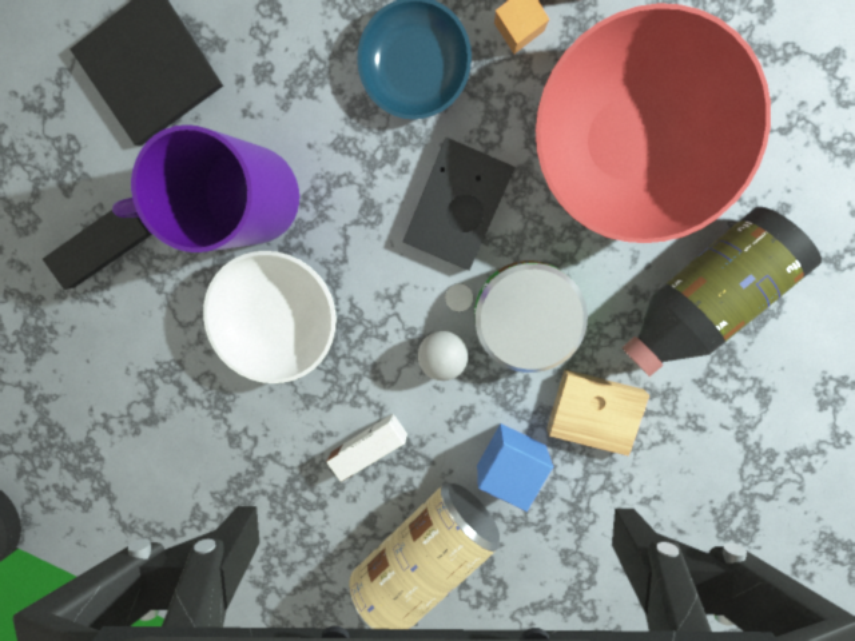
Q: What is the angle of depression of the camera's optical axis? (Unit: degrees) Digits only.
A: 79
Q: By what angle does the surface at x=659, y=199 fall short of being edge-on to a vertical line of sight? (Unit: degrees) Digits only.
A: 46
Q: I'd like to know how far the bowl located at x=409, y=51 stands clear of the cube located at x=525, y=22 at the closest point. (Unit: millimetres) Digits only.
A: 23
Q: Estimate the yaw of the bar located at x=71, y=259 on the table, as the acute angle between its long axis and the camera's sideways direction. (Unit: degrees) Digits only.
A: 32
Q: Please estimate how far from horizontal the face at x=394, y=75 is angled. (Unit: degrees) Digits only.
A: 1
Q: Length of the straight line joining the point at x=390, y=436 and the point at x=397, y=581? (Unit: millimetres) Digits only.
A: 112
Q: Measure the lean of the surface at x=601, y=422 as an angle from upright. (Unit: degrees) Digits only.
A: 90
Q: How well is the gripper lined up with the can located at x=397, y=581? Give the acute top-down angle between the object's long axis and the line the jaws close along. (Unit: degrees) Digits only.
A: 47
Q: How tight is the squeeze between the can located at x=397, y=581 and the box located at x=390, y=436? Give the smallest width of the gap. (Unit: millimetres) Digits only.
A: 47
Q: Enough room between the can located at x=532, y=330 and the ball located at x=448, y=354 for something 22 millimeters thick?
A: no
